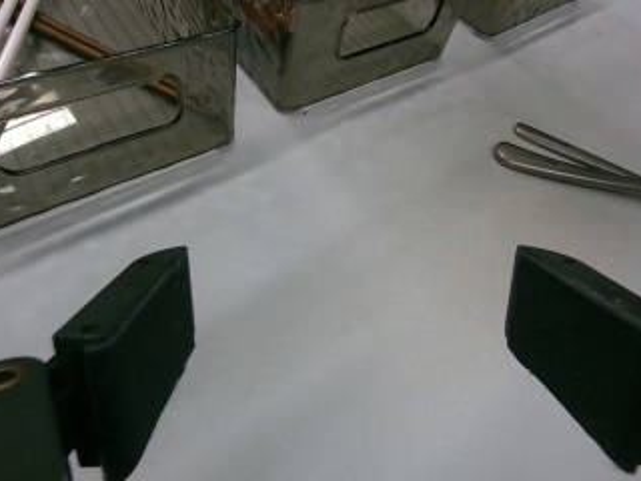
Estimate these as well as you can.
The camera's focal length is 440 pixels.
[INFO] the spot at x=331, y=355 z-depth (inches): 8.0
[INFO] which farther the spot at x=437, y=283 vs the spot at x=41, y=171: spot at x=437, y=283
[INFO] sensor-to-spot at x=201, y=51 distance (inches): 7.6
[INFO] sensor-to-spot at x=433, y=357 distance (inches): 8.3
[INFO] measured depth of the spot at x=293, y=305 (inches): 8.4
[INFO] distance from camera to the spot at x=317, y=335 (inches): 8.2
